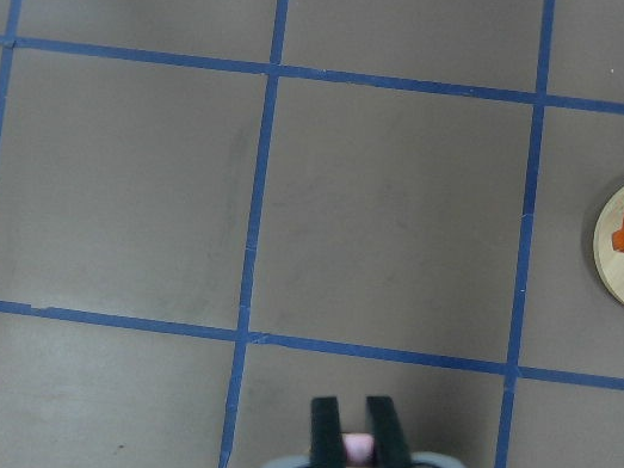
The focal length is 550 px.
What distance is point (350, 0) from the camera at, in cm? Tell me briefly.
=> Point (350, 0) sits 49.1 cm from the camera.
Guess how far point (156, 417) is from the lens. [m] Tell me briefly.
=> Point (156, 417) is at a depth of 0.486 m.
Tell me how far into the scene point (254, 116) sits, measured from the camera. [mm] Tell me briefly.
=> Point (254, 116) appears at a camera distance of 490 mm.
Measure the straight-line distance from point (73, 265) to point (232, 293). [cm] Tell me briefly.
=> Taking depth into account, point (73, 265) and point (232, 293) are 14.3 cm apart.
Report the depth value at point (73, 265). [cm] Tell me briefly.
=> Along the camera's viewing axis, point (73, 265) is 49.1 cm out.
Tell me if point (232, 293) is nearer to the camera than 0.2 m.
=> Nope.
